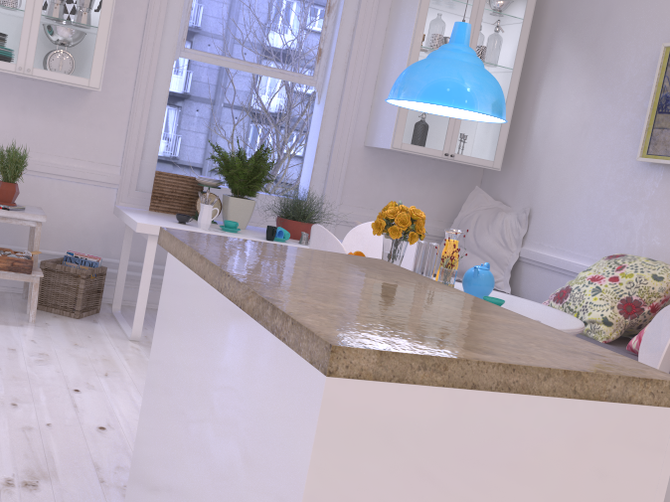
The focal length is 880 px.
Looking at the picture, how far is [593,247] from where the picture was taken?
510 centimetres

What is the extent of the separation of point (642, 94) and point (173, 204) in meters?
2.70

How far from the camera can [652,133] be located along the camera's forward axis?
15.5 ft

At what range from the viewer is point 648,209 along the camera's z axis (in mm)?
4757

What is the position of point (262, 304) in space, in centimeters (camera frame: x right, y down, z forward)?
(-12, 9, 149)

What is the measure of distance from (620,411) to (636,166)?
12.2 ft

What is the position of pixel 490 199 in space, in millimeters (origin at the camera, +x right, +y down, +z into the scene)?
(1046, -349, 5993)

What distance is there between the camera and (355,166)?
5.85 m

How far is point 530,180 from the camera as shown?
5.73 meters

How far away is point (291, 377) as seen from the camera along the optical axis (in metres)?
1.33

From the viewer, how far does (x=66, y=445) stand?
114 inches

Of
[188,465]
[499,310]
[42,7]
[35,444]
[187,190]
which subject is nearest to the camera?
[188,465]

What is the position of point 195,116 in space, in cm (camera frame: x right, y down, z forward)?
(-140, -134, 874)

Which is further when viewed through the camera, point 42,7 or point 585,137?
point 585,137

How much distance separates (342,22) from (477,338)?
449 centimetres

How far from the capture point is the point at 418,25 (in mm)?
5424

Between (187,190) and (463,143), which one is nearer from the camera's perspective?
(187,190)

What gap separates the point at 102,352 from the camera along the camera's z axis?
13.7ft

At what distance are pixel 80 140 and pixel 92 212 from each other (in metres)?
0.43

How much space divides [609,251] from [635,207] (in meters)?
0.29

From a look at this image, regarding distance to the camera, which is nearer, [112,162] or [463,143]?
[112,162]

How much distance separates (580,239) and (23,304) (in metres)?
3.20

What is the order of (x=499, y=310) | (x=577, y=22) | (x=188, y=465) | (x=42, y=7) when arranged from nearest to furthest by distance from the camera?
(x=188, y=465) < (x=499, y=310) < (x=42, y=7) < (x=577, y=22)
